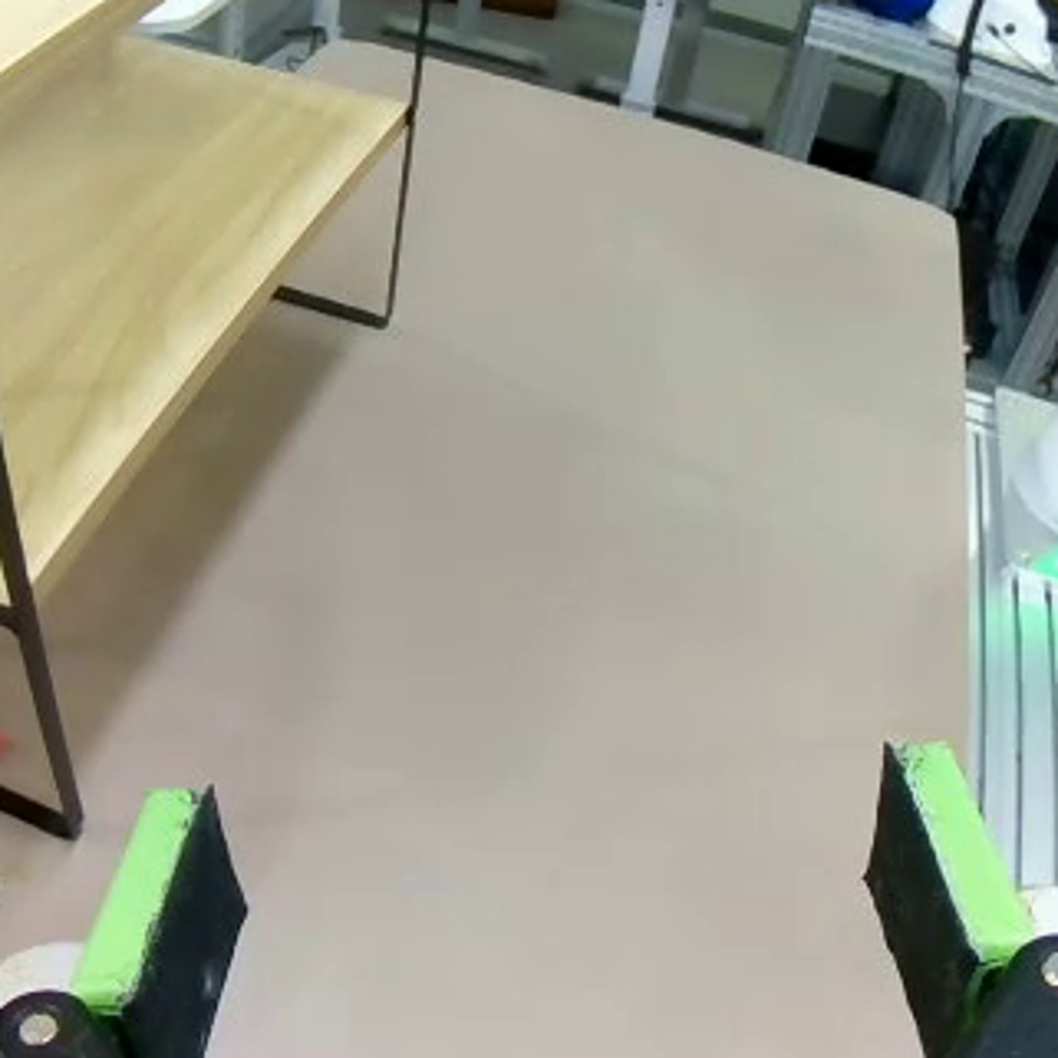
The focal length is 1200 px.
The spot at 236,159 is 16.3 cm above the table.
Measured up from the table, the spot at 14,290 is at 16.2 cm.
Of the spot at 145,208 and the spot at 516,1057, the spot at 145,208 is higher.
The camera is 47.6 cm above the table.
